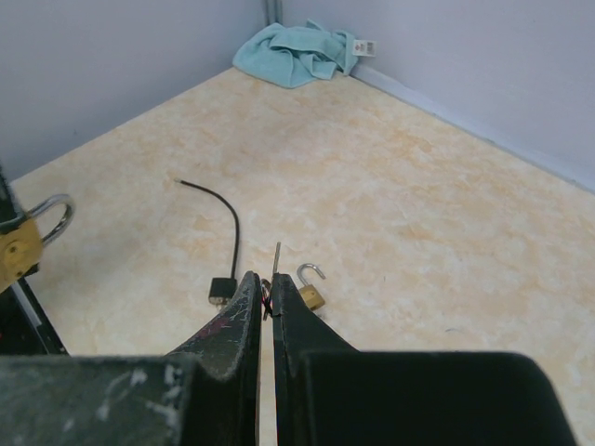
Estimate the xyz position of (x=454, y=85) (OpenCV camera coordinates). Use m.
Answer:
(0.283, -0.250, 0.736)

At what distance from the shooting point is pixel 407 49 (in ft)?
2.518

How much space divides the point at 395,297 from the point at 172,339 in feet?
0.946

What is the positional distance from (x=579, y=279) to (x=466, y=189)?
0.196 m

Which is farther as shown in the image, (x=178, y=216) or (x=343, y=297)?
(x=178, y=216)

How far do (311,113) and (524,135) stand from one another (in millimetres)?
372

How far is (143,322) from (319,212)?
0.964 feet

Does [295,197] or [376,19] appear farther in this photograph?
[376,19]

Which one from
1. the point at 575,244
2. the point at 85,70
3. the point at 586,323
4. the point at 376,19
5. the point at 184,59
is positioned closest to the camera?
the point at 586,323

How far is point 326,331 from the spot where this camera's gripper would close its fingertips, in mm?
60

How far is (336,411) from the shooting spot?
1.24 inches

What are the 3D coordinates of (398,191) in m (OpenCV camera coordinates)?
(0.158, -0.049, 0.640)

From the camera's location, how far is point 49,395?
3.1cm

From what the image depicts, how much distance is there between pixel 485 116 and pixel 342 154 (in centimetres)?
26.7

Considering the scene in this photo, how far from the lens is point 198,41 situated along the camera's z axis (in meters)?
0.860

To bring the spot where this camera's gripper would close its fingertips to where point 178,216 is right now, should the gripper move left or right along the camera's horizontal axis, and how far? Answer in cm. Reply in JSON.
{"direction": "left", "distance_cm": 17.5}

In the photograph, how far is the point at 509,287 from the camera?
52.9cm

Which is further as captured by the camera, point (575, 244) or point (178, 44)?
point (178, 44)

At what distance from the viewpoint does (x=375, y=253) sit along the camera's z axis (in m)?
0.567

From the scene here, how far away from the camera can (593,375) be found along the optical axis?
0.456 metres

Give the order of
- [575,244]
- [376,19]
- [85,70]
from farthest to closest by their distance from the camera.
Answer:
[376,19] → [85,70] → [575,244]

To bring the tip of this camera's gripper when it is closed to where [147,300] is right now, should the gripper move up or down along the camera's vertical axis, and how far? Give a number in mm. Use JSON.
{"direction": "down", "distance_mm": 82}

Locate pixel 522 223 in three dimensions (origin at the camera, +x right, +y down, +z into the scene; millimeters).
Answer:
(328, 1, 594)

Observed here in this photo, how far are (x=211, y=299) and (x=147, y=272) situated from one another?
0.114 metres

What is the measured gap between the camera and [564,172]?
0.657 metres

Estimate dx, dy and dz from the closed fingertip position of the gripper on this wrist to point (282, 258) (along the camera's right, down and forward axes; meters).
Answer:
(-0.012, 0.029, 0.416)

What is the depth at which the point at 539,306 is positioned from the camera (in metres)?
0.511
